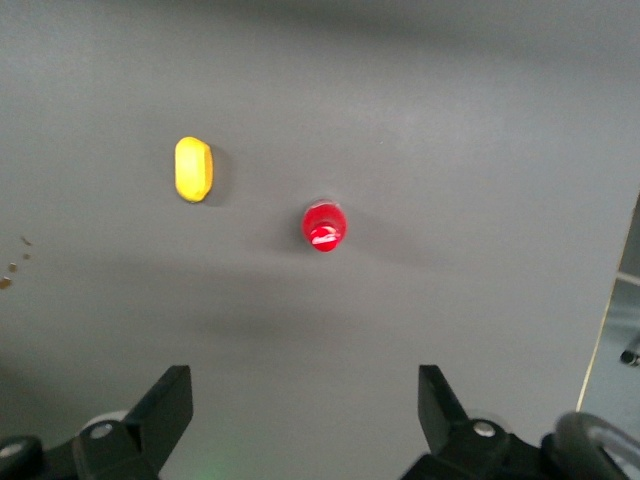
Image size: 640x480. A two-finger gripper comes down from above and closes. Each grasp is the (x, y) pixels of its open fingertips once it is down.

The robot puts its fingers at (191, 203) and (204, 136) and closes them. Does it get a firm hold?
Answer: Yes

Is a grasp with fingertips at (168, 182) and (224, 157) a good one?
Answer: Yes

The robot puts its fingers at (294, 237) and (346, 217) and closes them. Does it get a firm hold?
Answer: Yes

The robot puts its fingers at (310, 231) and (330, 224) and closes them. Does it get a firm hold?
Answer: No

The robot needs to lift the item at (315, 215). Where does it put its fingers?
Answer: [[293, 231], [347, 221]]

